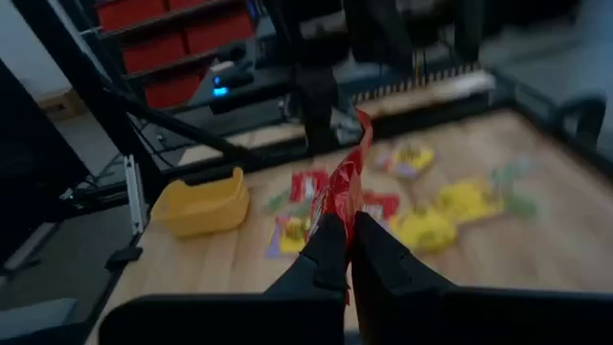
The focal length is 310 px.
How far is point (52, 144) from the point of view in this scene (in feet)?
8.93

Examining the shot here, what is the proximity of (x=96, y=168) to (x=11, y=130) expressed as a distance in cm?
63.7

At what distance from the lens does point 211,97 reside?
34.75 inches

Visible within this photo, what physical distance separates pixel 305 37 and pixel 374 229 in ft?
0.61

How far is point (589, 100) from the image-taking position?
0.48 meters

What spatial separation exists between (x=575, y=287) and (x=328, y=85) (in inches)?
16.83

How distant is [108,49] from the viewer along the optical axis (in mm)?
2504

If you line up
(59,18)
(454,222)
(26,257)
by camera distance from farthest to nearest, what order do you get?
(26,257)
(59,18)
(454,222)

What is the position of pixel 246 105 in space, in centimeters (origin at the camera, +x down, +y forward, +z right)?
(-19.8, 90.2, -18.0)

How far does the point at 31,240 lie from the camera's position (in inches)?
83.78

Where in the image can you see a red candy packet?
(347, 182)

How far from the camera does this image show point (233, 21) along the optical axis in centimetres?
239.0

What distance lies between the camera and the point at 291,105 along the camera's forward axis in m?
0.58

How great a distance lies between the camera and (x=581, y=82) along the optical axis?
1.99 metres

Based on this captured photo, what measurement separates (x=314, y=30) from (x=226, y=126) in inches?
26.77

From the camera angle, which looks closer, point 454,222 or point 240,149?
point 454,222

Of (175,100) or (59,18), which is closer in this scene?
(59,18)

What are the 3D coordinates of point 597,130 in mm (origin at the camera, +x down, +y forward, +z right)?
(-69, 487, 454)
